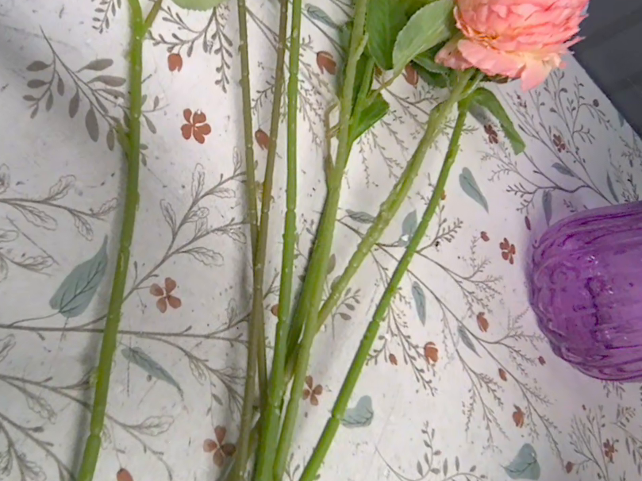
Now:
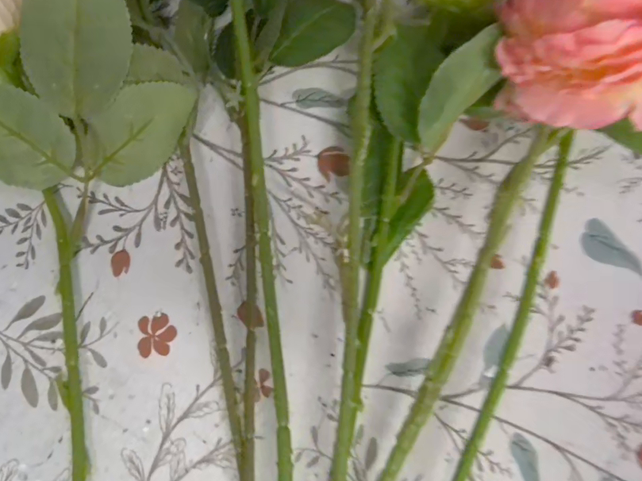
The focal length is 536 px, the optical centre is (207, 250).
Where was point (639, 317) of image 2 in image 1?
[484, 236]
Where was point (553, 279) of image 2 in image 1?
[443, 195]
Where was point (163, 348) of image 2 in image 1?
[199, 138]
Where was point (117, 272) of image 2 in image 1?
[172, 68]
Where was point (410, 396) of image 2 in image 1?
[359, 235]
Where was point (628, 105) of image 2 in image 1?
[522, 64]
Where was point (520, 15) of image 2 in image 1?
out of view
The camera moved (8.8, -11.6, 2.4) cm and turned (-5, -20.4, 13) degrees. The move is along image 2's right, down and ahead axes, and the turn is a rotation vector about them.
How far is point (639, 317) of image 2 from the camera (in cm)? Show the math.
Same point in image 1: (484, 236)
Lens distortion: small
With the camera's turn undone = (484, 236) rotated by (5, 20.4, -13) degrees = (780, 67)
Disparity in y = 67 - 317 = -250 px
Pixels from centre = 67 - 250 = -183 px
Depth = (focal length * move down - pixels from centre * move ahead) / disparity = (536 * (-11.6) - (-183) * 2.4) / (-250) = (-6217.6 - (-439.2)) / (-250) = -5778.4 / (-250) = 23.1 cm
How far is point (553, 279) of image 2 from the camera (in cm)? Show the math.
Same point in image 1: (443, 195)
Lens distortion: small
With the camera's turn undone = (443, 195) rotated by (5, 20.4, -13) degrees = (701, 32)
Disparity in y = 32 - 279 = -247 px
Pixels from centre = 32 - 250 = -218 px
Depth = (focal length * move down - pixels from centre * move ahead) / disparity = (536 * (-11.6) - (-218) * 2.4) / (-247) = (-6217.6 - (-523.2)) / (-247) = -5694.4 / (-247) = 23.1 cm
